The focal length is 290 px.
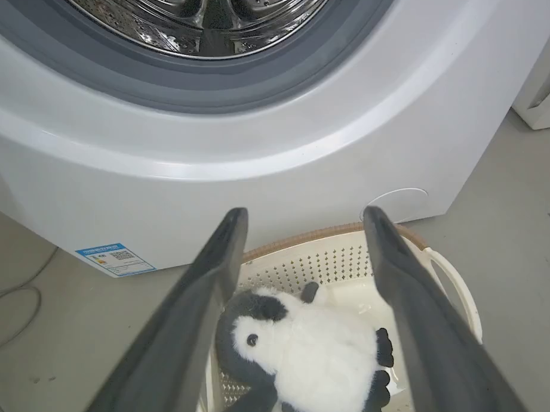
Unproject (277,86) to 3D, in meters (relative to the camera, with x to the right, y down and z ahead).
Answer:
(0.002, -0.116, 0.282)

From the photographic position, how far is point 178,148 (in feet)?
1.114

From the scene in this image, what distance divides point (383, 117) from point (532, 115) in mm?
549

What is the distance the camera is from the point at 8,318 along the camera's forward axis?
0.585m

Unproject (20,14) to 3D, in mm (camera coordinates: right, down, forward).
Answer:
(-187, -141, 220)

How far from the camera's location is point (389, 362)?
1.102 ft

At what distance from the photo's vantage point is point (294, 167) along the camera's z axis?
351mm

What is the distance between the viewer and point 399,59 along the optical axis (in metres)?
0.267

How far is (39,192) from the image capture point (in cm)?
34.8

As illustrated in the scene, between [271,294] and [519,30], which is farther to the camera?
[271,294]

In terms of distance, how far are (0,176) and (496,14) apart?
1.635 feet

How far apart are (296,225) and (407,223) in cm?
22.7

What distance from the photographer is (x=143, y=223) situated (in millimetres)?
416

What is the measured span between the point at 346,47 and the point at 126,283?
55.0 cm

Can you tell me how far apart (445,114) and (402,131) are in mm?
51

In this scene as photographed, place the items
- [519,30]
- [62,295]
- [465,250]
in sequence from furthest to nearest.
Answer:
[62,295] → [465,250] → [519,30]

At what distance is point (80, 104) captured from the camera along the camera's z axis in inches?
11.26

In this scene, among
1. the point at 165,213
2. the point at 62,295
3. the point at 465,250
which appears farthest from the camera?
the point at 62,295

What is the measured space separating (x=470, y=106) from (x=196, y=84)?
29.4cm

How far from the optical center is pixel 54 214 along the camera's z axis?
382mm

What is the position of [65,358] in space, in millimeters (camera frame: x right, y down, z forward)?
(-349, 255, 522)

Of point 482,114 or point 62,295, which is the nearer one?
point 482,114

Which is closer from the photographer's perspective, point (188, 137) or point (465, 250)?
point (188, 137)
